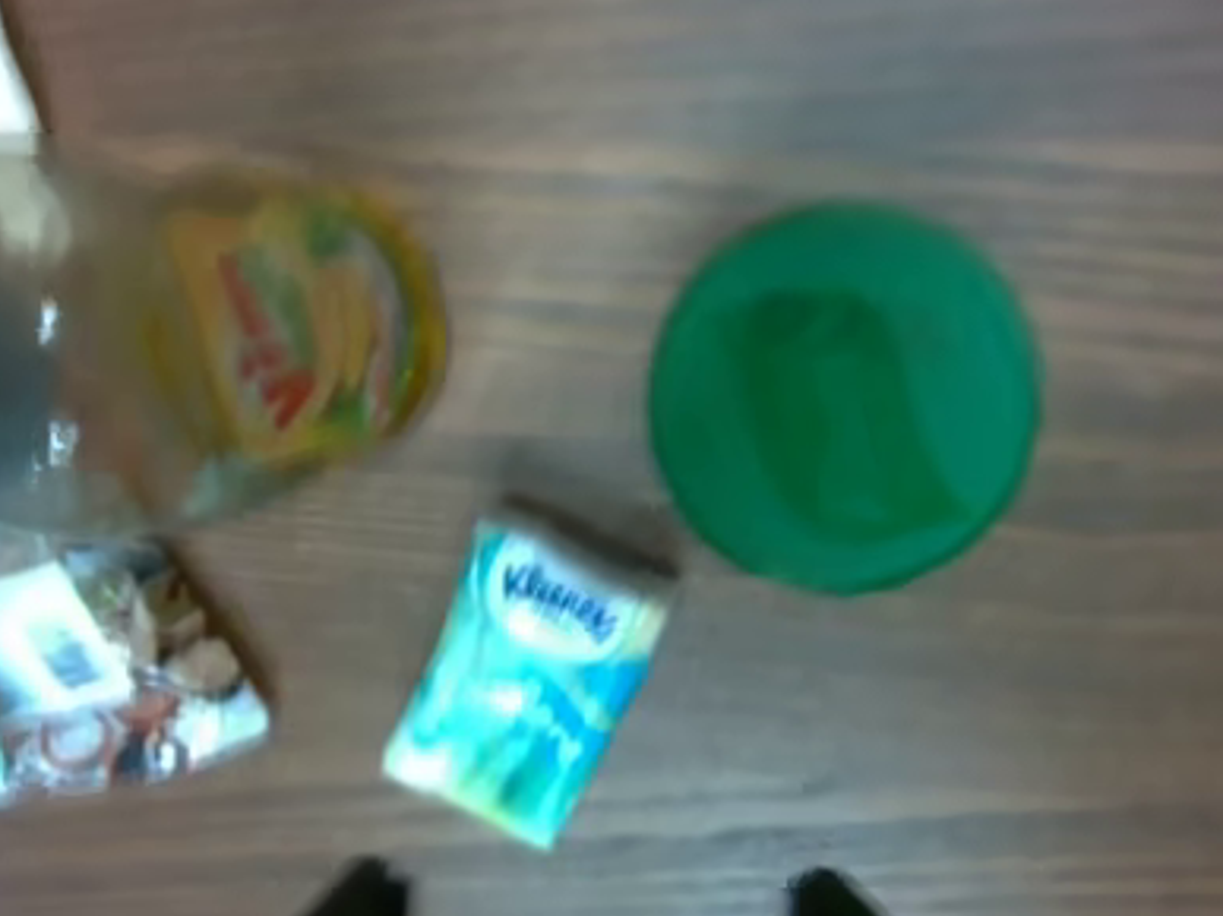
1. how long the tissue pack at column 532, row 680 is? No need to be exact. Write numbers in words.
eight centimetres
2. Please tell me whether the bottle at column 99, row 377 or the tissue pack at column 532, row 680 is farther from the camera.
the tissue pack
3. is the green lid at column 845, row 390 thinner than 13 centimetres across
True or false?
true
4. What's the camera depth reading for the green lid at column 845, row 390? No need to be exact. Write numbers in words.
seventeen centimetres
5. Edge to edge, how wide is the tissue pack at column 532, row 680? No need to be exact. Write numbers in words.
five centimetres
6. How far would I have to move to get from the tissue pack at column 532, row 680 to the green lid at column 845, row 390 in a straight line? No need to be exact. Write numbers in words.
twelve centimetres
